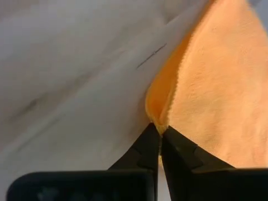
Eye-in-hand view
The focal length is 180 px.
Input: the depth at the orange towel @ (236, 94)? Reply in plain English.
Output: The orange towel @ (236, 94) lies at roughly 17.2 cm from the camera.
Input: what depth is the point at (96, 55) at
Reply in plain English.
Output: The point at (96, 55) sits 11.0 cm from the camera.
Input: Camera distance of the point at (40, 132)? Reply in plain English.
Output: In this image, the depth of the point at (40, 132) is roughly 9.3 cm.
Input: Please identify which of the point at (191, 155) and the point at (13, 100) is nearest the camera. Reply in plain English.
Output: When the point at (191, 155) and the point at (13, 100) are compared by distance to the camera, the closer is the point at (191, 155).
